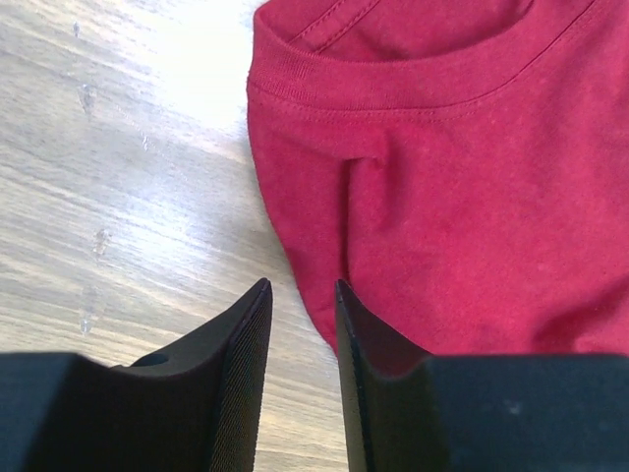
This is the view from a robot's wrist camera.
How far into the scene is pixel (492, 122), counting from the camera?
A: 28.2 centimetres
B: 16.8 centimetres
C: 10.0 centimetres
D: 6.0 centimetres
Answer:
B
Which of the two, pixel (87, 161) or pixel (309, 418), is further from the camera?
A: pixel (309, 418)
B: pixel (87, 161)
Answer:
A
How far away from the viewer does pixel (550, 35) sit?
A: 8.1 centimetres
B: 4.1 centimetres
C: 16.1 centimetres
D: 2.1 centimetres
Answer:
C
How far does the camera sit from pixel (330, 225)?
A: 32.8 centimetres
B: 17.1 centimetres
Answer:
B
Can you tell if pixel (98, 117) is more than 30 centimetres away from the camera?
A: Yes
B: No
Answer:
B
